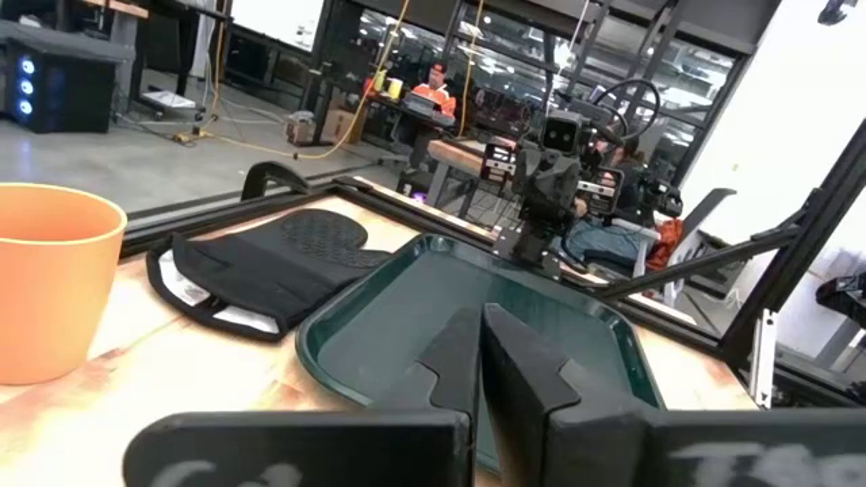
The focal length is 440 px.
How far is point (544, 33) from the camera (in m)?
5.085
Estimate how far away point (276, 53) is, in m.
5.623
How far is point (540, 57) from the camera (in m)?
5.148
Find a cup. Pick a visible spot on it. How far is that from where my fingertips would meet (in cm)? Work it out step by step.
Where the fingertips would meet: at (478, 325), depth ≈ 11.0 cm
Cup: at (61, 223), depth ≈ 27.2 cm
Ahead = object depth - fingertip depth = 27.2 - 11.0 = 16.2 cm
Right of the fingertips ≈ -24.6 cm
Down from the fingertips ≈ -3.4 cm
Distance = sqrt(ahead^2 + right^2 + down^2) = sqrt(16.2^2 + (-24.6)^2 + (-3.4)^2) = 29.7 cm
